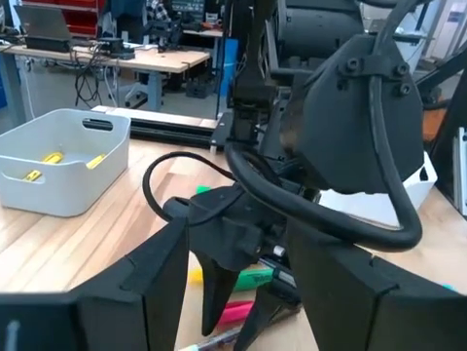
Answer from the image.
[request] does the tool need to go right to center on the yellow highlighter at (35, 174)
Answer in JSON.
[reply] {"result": false}
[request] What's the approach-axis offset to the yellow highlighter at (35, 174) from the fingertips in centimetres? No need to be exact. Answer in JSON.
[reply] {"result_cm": 26}
